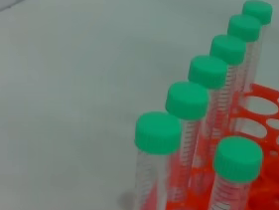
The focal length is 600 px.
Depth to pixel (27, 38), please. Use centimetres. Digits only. 59.4
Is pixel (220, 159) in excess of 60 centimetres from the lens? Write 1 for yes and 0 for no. 0
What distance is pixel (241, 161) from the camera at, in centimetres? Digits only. 25.4
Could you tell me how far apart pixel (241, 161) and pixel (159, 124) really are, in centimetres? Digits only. 4.1
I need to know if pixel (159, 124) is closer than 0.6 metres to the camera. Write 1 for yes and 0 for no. 1
